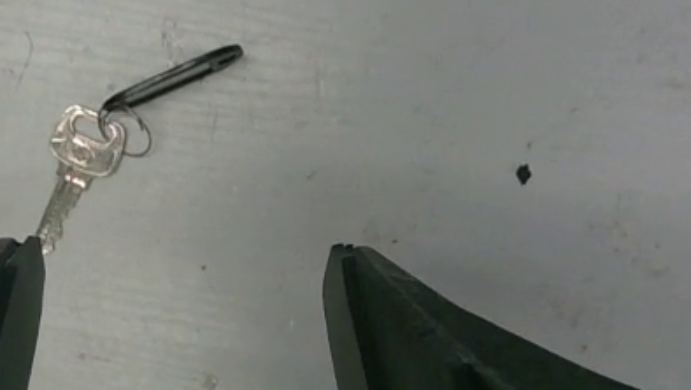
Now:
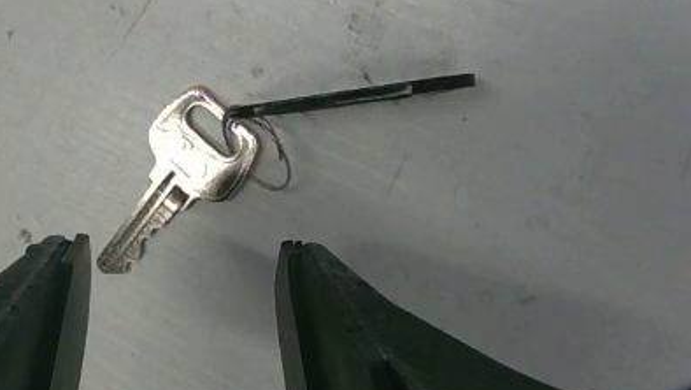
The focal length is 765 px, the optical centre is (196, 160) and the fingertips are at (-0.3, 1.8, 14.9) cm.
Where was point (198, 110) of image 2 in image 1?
[79, 120]
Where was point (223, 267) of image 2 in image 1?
[119, 229]
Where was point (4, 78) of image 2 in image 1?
out of view
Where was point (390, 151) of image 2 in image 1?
[205, 113]
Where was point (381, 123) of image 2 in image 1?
[195, 97]
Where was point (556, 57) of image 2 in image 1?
[282, 30]
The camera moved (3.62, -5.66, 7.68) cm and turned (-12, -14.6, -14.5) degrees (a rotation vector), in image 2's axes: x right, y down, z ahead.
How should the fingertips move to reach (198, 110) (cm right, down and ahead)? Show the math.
In image 1: (79, 120)
Lens distortion: small
Without the rotation = (79, 120) rotated by (12, 14.6, 14.5) degrees = (308, -48)
Parallax in y = -48 - 110 = -158 px
Pixels from centre = -48 - 160 = -208 px
Depth = (focal length * move down - pixels from centre * move ahead) / parallax = (765 * (-5.66) - (-208) * 7.68) / (-158) = (-4329.9 - (-1597.44)) / (-158) = -2732.46 / (-158) = 17.3 cm
Right of the camera = (x - centre x) * depth / focal length = (198 - 196) * 17.3 / 765 = 0.0 cm
Down from the camera = (y - centre y) * depth / focal length = (110 - 160) * 17.3 / 765 = -1.1 cm
Offset = (right, down, depth) - fingertips = (0.0, -1.1, 17.3) - (-0.3, 1.8, 14.9) = (0.3, -2.9, 2.4) cm
Would closing now pinch that exact spot? no
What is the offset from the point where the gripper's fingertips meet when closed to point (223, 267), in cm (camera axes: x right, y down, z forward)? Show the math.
In image 1: (119, 229)
Lens distortion: small
Without the rotation = (119, 229) rotated by (12, 14.6, 14.5) degrees = (319, 72)
Parallax in y = 72 - 267 = -195 px
Pixels from centre = 72 - 160 = -88 px
Depth = (focal length * move down - pixels from centre * move ahead) / parallax = (765 * (-5.66) - (-88) * 7.68) / (-195) = (-4329.9 - (-675.84)) / (-195) = -3654.06 / (-195) = 18.7 cm
Right of the camera = (x - centre x) * depth / focal length = (223 - 196) * 18.7 / 765 = 0.7 cm
Down from the camera = (y - centre y) * depth / focal length = (267 - 160) * 18.7 / 765 = 2.6 cm
Offset = (right, down, depth) - fingertips = (0.7, 2.6, 18.7) - (-0.3, 1.8, 14.9) = (1.0, 0.8, 3.8) cm
Would closing now pinch that exact spot? no
